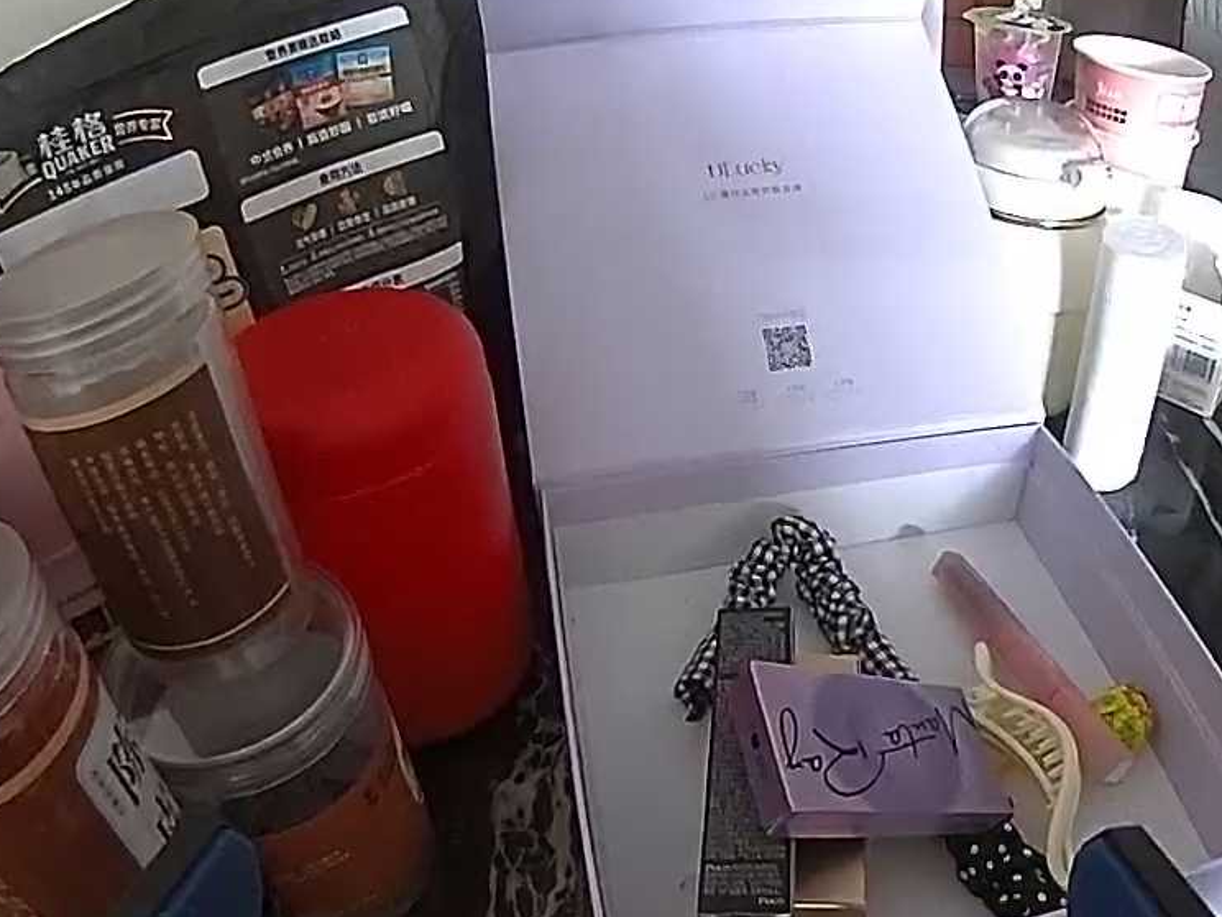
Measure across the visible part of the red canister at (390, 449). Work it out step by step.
True span ≈ 16.5 cm
Edges: (340, 292), (479, 722)
Apparent span = √((479 − 340)² + (722 − 292)²) = 452 px
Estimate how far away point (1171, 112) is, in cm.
49.0
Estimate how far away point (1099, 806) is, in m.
0.334
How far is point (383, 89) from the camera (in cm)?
35.6
